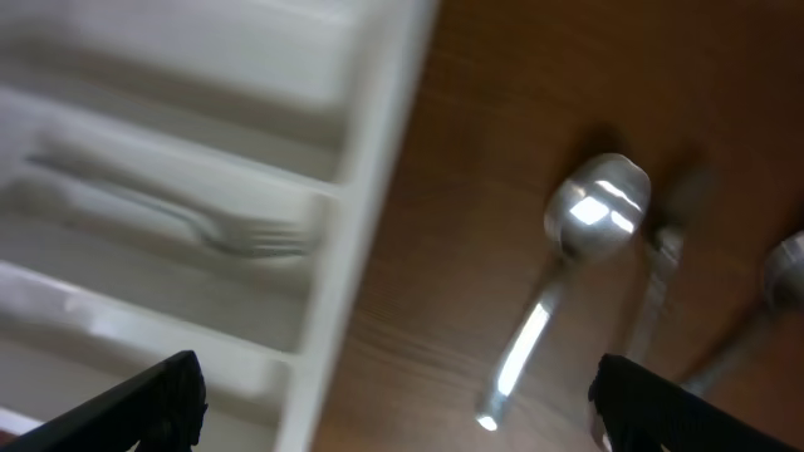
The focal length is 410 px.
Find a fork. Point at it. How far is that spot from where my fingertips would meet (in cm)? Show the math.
Where the fingertips would meet: pixel (397, 374), depth ≈ 9.5 cm
Fork: pixel (246, 237), depth ≈ 27.4 cm
Forward = object depth − fingertip depth = 27.4 − 9.5 = 17.9 cm
Right of the fingertips ≈ -10.2 cm
Down from the fingertips ≈ -2.6 cm
Straight-line distance = √(forward² + right² + down²) = √(17.9² + (-10.2)² + (-2.6)²) = 20.8 cm
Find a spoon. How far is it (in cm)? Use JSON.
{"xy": [598, 202], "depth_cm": 23.2}
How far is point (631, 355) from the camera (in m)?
0.260
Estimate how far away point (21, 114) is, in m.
0.272
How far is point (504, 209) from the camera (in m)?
0.252
